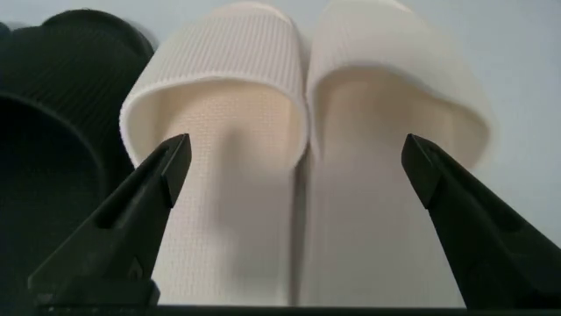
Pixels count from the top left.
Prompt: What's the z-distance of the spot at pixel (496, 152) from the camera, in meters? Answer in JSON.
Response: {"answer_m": 0.200}

